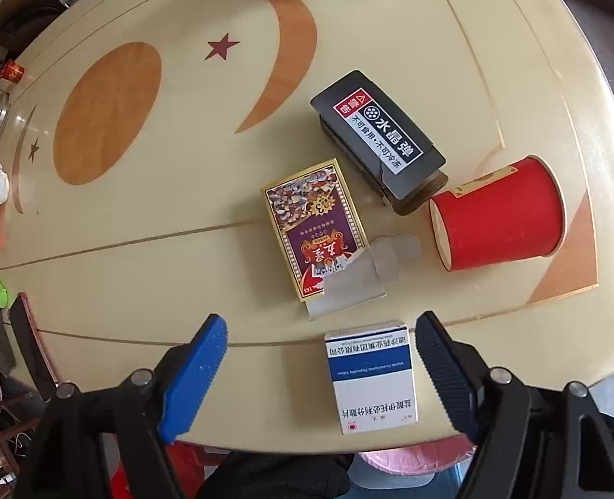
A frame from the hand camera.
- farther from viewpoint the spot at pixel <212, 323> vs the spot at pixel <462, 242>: the spot at pixel <462, 242>
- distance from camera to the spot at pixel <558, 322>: 193 millimeters
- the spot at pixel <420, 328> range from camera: 109 millimeters
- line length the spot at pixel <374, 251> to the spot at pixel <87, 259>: 306 millimeters
